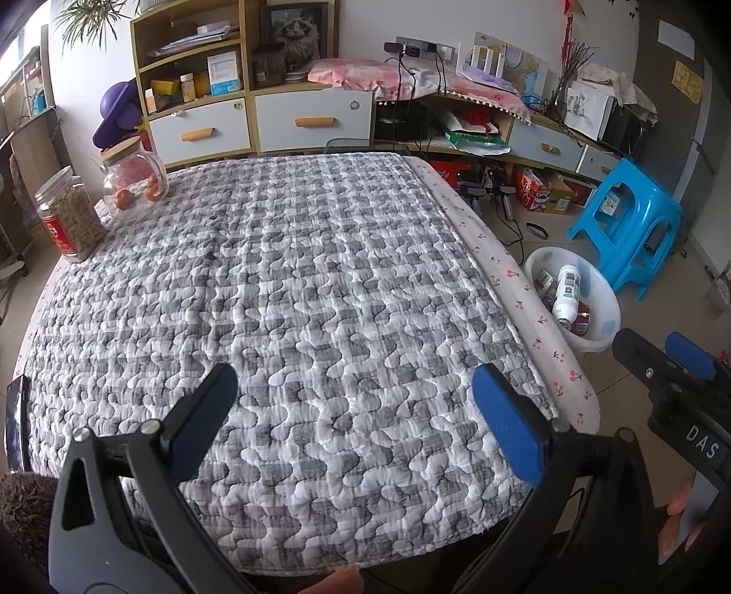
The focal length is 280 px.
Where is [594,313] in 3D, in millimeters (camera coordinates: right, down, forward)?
(410, 44, 349)

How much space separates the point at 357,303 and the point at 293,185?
0.257 m

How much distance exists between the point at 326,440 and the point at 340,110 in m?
0.869

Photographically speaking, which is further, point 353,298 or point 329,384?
point 353,298

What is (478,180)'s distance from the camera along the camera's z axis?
0.916 m

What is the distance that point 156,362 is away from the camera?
0.213 m

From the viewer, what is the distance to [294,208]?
0.383m

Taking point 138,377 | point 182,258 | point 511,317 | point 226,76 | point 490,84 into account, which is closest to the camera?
point 138,377

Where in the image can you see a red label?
[59,235]

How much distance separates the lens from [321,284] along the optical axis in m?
0.292

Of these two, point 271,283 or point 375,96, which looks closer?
point 271,283

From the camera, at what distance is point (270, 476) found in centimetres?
16.4

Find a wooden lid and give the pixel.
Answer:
(122, 149)

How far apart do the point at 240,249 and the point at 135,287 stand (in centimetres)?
14.9

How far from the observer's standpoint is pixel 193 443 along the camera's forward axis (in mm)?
66

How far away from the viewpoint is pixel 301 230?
1.159ft

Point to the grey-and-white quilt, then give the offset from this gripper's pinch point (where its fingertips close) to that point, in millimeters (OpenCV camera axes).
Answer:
(283,293), offset (-73, -29, 152)

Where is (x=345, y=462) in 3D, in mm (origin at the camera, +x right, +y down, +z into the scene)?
(-6, 127, 176)

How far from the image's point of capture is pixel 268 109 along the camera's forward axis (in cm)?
71.2

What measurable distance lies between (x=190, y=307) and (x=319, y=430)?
18.1 centimetres
